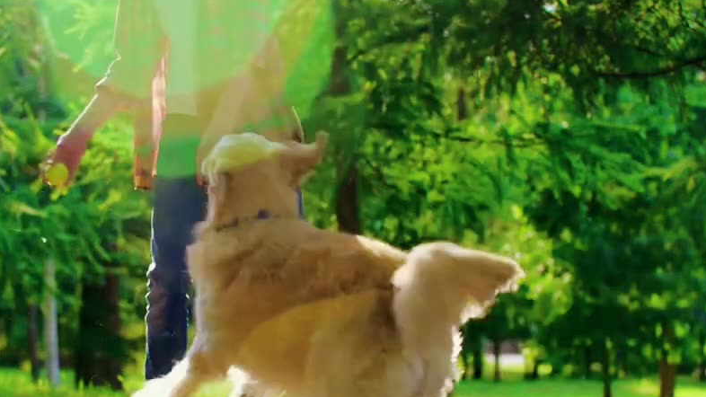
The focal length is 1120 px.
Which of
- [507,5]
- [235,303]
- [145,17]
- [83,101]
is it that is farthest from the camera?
[83,101]

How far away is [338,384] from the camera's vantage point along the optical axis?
3709 mm

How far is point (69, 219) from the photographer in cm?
1499

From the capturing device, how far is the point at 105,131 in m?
11.9

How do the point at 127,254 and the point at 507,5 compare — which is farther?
the point at 127,254

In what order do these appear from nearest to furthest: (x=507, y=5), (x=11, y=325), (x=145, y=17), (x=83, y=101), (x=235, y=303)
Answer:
(x=235, y=303)
(x=145, y=17)
(x=507, y=5)
(x=83, y=101)
(x=11, y=325)

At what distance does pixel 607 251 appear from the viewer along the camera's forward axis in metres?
17.7

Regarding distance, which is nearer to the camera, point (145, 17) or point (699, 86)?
point (145, 17)

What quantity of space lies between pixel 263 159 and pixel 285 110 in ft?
2.88

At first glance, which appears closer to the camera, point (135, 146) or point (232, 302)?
point (232, 302)

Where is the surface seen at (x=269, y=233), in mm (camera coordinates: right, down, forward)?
(-293, 121, 3902)

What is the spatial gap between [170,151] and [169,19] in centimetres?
58

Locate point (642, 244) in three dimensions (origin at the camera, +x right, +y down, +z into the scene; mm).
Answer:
(4631, 747, 18260)

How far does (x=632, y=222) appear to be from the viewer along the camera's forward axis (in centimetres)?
1532

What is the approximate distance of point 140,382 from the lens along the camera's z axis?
16958mm

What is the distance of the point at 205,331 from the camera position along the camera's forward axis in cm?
395

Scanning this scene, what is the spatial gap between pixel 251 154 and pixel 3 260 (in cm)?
1092

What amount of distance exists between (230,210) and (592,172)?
7764 mm

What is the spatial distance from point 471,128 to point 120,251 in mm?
8354

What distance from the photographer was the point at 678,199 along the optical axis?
32.8ft

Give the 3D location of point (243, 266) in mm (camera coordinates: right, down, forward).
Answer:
(-381, 237, 3896)

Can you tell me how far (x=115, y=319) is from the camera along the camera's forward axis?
704 inches

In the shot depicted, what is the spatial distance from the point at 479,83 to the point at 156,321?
196 inches
